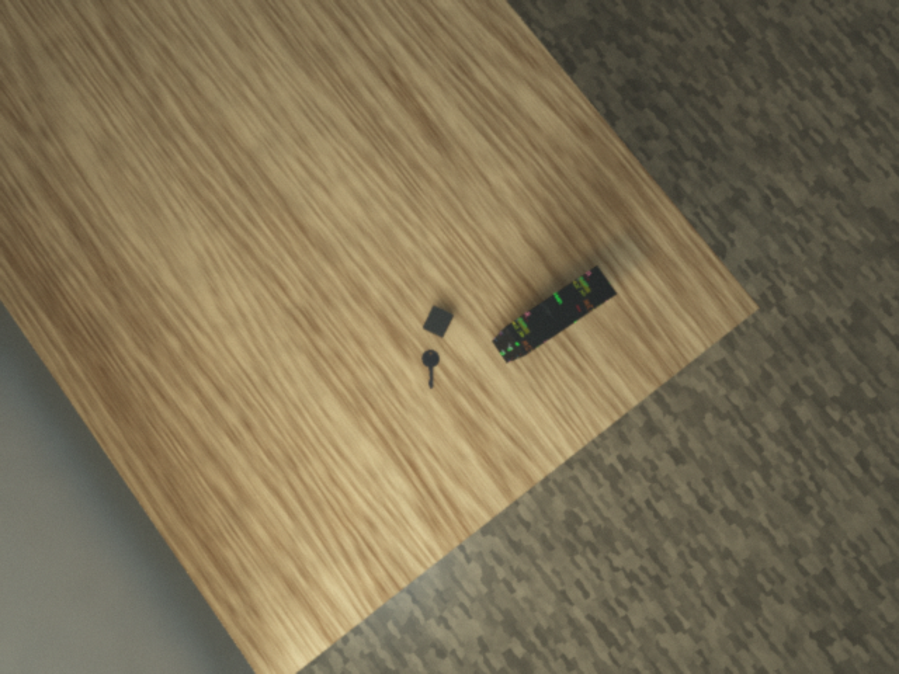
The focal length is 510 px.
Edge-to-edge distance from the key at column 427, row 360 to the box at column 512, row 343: 82 mm
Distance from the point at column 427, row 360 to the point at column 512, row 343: 190 mm
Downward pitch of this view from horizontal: 84 deg
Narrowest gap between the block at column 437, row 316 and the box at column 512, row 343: 68 mm
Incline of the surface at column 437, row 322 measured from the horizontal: 1 deg
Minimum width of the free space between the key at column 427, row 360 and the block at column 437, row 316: 22 mm
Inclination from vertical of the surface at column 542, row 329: 90 deg
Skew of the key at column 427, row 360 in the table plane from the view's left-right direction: 80 deg
